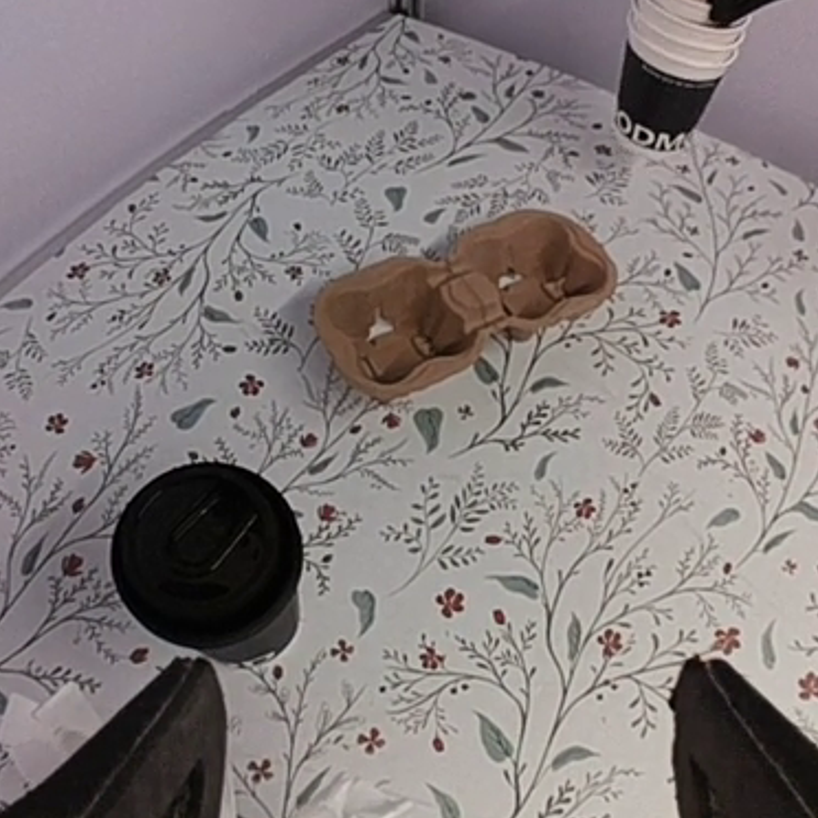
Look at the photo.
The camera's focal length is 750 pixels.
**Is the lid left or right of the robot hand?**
left

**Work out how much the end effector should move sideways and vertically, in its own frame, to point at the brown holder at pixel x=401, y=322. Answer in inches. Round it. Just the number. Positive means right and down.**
[-1, 6]

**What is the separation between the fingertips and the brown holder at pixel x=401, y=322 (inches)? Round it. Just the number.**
18

